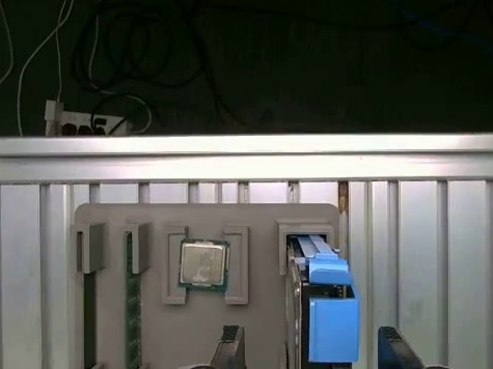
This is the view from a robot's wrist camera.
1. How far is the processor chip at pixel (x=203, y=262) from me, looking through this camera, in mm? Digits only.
307
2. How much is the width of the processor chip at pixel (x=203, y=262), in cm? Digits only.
3.6
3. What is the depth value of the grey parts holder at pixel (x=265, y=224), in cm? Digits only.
32.0
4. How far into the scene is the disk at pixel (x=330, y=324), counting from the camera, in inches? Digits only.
6.6
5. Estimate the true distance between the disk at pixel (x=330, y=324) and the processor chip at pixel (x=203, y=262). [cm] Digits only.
16.0
